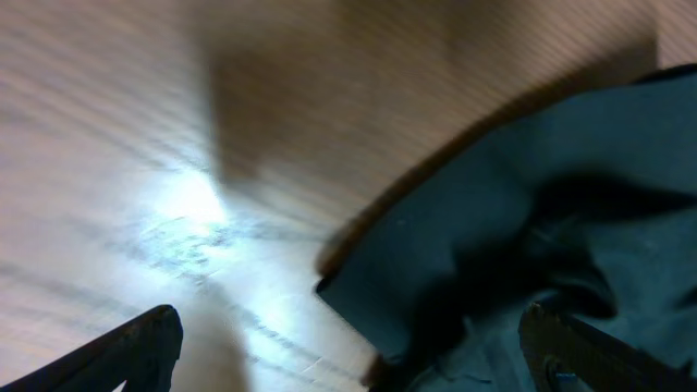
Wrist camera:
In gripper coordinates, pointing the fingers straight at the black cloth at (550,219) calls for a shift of 11.3 cm right and 2.7 cm down.
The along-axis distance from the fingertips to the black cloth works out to 10.2 cm.
